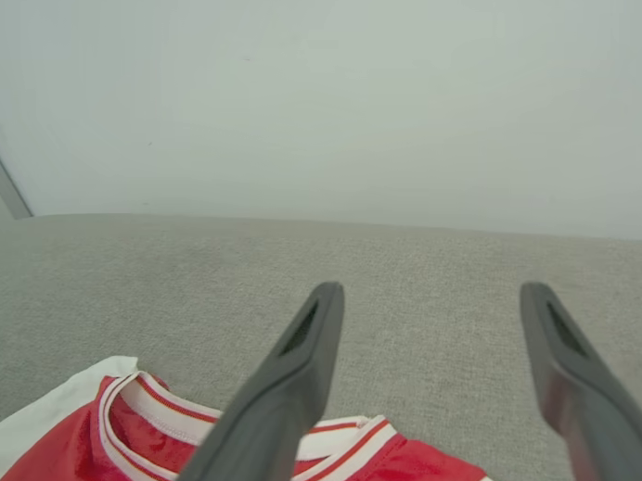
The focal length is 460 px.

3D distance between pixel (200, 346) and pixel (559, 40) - 0.491m
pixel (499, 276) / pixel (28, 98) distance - 0.813m
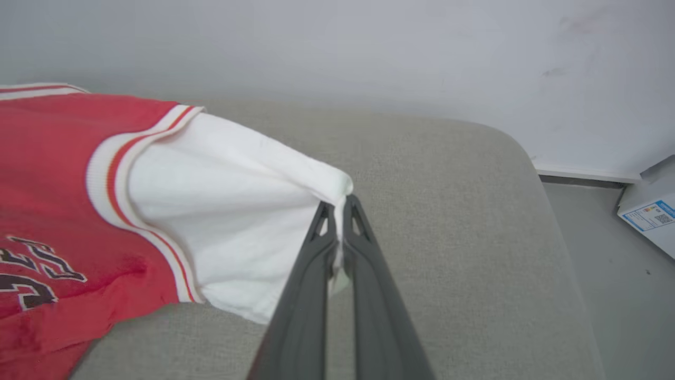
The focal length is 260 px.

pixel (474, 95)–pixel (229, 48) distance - 0.496m
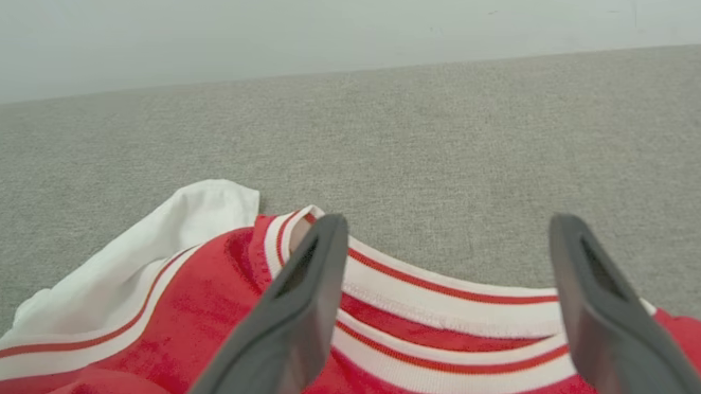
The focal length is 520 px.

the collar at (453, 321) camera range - 0.218m
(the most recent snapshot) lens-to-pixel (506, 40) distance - 0.578m
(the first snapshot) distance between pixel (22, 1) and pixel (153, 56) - 0.210m
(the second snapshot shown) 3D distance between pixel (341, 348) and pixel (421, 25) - 0.478m
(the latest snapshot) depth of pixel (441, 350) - 0.208m
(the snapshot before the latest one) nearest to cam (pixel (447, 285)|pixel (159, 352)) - pixel (159, 352)
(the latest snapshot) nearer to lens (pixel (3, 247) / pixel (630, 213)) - pixel (630, 213)
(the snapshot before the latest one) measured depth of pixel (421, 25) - 0.423m
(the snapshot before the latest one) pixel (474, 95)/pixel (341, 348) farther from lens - pixel (474, 95)
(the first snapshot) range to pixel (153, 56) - 0.712m
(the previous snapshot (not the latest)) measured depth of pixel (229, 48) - 0.479m
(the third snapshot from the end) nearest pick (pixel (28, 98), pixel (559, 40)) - pixel (559, 40)
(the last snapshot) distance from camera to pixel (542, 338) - 0.205m
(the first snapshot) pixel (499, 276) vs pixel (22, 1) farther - pixel (22, 1)
